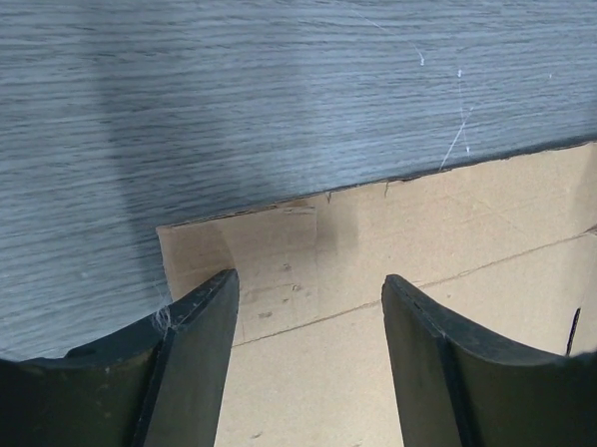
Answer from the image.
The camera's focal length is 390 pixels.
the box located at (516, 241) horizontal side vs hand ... Right.
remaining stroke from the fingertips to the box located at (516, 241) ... 0.05 meters.
